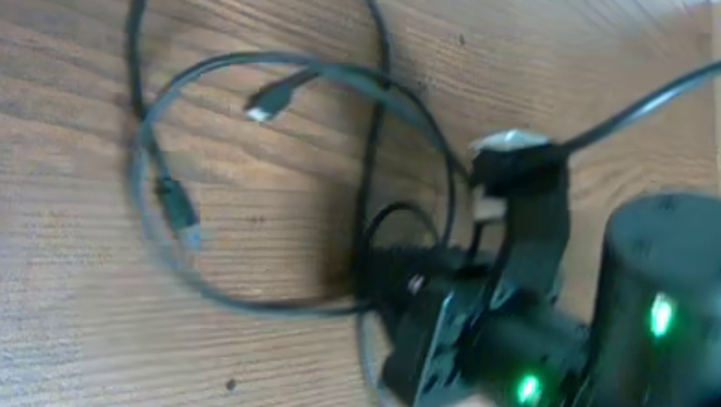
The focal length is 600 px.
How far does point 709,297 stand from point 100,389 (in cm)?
23.3

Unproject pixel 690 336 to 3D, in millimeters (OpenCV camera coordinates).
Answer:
(95, 38, 158)

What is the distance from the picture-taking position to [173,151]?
0.942ft

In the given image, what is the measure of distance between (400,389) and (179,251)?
118 mm

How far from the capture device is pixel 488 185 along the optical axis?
0.26 metres

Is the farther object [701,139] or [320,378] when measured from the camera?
[701,139]

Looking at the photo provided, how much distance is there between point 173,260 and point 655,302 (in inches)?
8.16

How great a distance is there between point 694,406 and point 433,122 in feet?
0.90

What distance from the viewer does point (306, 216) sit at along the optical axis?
33.4cm

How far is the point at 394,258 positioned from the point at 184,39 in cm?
14.5

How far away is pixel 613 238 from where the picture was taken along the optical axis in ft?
0.56

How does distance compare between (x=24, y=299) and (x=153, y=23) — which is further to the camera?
(x=153, y=23)

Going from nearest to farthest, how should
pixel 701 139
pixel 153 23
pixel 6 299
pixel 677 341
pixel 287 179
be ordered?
pixel 677 341, pixel 6 299, pixel 153 23, pixel 287 179, pixel 701 139

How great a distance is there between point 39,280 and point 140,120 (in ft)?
0.26

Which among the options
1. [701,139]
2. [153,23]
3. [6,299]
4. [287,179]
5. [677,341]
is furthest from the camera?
[701,139]

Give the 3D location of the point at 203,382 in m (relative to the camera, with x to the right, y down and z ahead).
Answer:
(-0.072, 0.084, 0.285)

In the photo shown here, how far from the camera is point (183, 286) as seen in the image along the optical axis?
28.4 centimetres

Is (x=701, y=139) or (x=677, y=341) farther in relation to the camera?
(x=701, y=139)

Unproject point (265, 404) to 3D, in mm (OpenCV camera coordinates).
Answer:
(-47, 103, 306)

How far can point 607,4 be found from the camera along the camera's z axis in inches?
24.69

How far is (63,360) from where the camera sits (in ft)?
0.81

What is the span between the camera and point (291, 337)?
0.32m

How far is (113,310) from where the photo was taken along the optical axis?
10.33 inches
